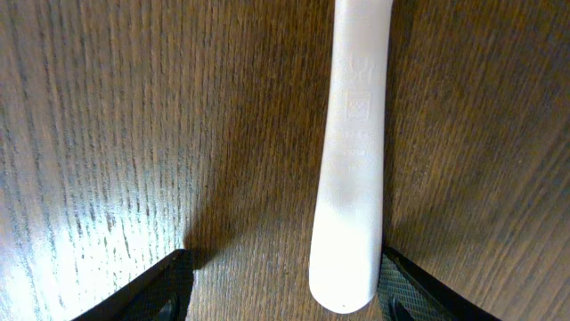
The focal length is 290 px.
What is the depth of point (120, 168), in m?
0.084
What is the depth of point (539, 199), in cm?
8.5
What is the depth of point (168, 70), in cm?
7.3
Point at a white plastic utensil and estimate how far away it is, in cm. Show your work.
Location: (347, 227)
Opposite edges: (323, 153), (382, 157)
Span in pixels = √((382 − 323)² + (157 − 153)²) = 59 px
True span ≈ 1.6 cm
Depth = focal length × true span ÷ span in pixels = 290 × 1.6 ÷ 59 = 7.9 cm
